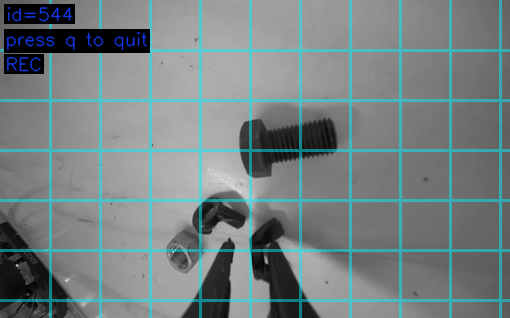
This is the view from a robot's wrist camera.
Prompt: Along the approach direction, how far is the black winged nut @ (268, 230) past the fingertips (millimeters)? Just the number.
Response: 9

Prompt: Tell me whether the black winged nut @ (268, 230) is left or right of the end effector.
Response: right

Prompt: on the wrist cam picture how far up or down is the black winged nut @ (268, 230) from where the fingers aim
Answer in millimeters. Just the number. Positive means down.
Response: -5

